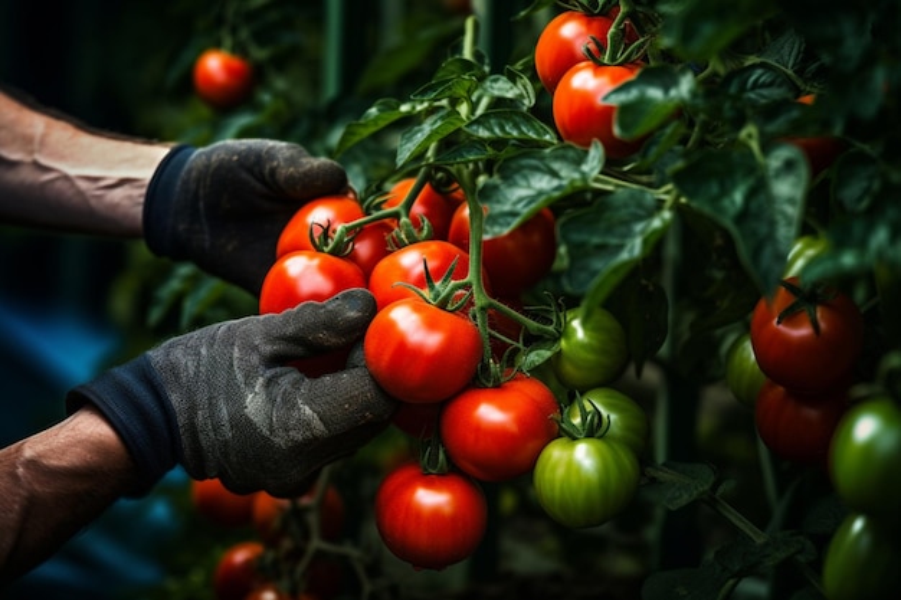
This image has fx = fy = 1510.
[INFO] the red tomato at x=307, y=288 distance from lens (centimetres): 99
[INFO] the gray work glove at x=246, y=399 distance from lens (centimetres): 98
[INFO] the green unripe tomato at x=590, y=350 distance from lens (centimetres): 96
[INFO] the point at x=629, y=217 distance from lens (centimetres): 83
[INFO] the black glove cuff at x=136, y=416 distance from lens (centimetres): 100
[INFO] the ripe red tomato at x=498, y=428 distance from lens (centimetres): 92
